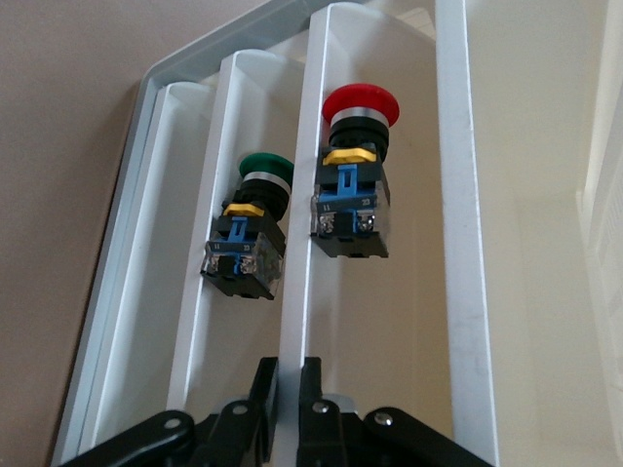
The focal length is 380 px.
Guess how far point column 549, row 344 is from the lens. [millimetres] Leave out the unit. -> 357
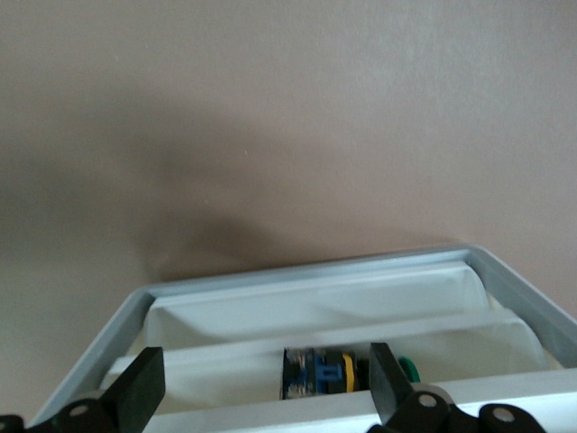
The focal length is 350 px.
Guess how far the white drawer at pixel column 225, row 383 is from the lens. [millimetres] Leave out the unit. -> 214
